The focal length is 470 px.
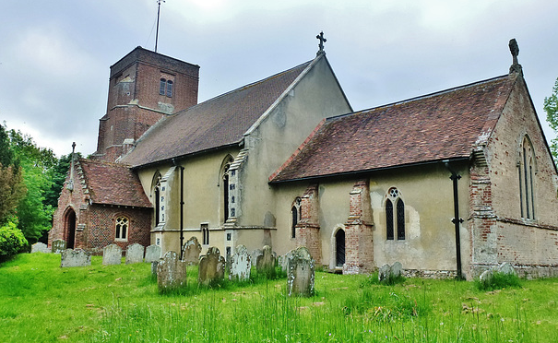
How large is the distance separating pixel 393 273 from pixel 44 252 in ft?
73.8

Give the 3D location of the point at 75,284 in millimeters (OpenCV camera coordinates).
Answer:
(-6599, 3656, 15069)

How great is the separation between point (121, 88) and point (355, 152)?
25700 millimetres

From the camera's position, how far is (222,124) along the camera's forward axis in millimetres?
26145

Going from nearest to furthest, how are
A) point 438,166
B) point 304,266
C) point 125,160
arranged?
1. point 304,266
2. point 438,166
3. point 125,160

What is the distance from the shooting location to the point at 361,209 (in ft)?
59.9

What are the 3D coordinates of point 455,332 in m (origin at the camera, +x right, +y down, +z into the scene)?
(2.54, 2.32, 6.74)

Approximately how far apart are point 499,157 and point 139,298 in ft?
42.9

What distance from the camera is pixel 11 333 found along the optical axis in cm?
824

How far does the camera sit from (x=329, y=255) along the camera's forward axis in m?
19.8

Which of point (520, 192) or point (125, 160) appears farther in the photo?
point (125, 160)

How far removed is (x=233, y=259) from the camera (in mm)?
13858

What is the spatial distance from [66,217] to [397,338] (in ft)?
87.6

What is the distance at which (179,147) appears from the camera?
2685 centimetres

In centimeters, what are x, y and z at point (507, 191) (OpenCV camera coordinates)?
(837, 72, 1706)

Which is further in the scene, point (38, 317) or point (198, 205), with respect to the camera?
point (198, 205)

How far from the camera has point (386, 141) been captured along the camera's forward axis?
65.2ft

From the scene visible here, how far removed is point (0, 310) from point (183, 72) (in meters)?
33.3

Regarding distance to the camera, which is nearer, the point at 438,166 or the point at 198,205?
the point at 438,166

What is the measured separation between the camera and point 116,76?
137 feet

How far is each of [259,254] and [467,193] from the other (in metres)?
7.49

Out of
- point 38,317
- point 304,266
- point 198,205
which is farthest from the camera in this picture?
point 198,205

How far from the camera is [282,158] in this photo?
76.7ft
